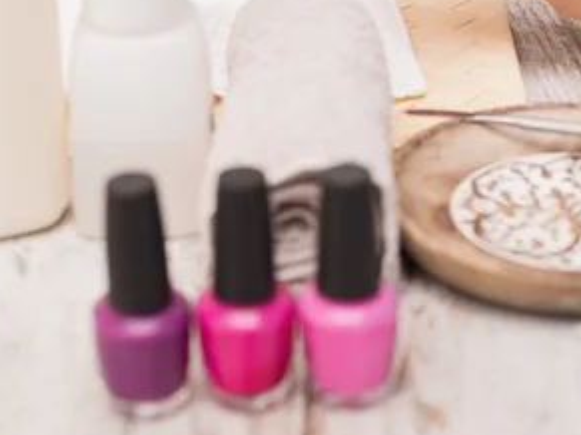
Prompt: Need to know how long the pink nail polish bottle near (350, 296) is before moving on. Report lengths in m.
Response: approx. 0.081 m

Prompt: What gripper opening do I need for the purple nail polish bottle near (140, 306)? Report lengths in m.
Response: approx. 0.031 m

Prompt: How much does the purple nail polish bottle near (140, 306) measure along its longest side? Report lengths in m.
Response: approx. 0.082 m

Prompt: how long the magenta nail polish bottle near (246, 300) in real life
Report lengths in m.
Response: approx. 0.081 m

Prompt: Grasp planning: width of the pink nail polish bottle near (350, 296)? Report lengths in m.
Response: approx. 0.033 m

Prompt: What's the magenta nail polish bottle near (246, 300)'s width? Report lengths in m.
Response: approx. 0.031 m

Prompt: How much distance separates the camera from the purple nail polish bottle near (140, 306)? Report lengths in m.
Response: approx. 0.819 m

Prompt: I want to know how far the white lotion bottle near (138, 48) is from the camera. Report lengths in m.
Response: approx. 0.904 m

